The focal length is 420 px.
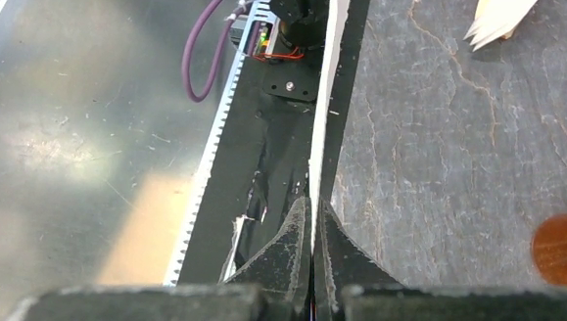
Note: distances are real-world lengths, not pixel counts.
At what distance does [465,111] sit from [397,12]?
170 millimetres

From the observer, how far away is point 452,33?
1.811 feet

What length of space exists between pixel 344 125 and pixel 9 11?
0.489 meters

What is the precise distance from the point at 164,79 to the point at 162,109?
42mm

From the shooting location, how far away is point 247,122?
52.5cm

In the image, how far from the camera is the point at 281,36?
1.791 ft

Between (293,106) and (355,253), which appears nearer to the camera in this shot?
(355,253)

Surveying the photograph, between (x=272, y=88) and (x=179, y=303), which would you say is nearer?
(x=179, y=303)

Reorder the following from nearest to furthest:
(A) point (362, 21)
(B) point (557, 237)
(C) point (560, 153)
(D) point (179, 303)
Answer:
(D) point (179, 303) → (B) point (557, 237) → (C) point (560, 153) → (A) point (362, 21)

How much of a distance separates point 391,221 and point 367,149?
0.092 m

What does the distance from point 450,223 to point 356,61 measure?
0.238 metres

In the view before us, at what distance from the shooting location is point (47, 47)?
1.919 ft

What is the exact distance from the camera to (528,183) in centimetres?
47.5

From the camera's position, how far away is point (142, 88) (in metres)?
0.553

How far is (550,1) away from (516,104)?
0.588 ft

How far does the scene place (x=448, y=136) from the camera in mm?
503

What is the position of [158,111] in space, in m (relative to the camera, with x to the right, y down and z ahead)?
(-0.155, -0.062, 0.540)

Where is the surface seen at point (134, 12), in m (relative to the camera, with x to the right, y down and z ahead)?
(-0.203, -0.204, 0.595)

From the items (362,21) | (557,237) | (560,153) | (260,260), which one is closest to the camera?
(260,260)

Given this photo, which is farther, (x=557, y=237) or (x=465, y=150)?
(x=465, y=150)

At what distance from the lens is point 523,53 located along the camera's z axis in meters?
0.534

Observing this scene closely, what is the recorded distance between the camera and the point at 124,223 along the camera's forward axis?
49.4 cm

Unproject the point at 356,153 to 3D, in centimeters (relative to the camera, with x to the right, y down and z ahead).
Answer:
(8.9, -0.9, 50.5)
